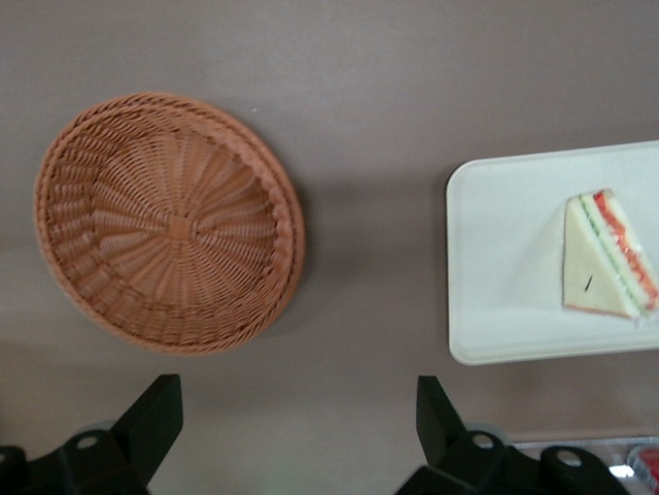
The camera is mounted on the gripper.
Distance, pixel 338,292 to pixel 519,398, in meters?
Answer:
0.302 metres.
I need the actual distance from pixel 238,396 to pixel 213,365, not the on-screen one. In meters, please.
Answer:
0.059 metres.
At what distance from the camera does pixel 213,365 appear, in meters?
Answer:
0.546 metres.
What's the 3D distance pixel 476,364 to pixel 147,125, in meters?
Answer:
0.492 metres.
Pixel 261,231 and pixel 519,398: which of them is farther from the lens?
Answer:
Pixel 519,398.
quick check: pixel 476,364 or pixel 147,125 closer to cam?
Answer:
Pixel 147,125.
Is pixel 238,396 more than 0.25 metres from where the picture was taken? (Y/N)
Answer:
Y.
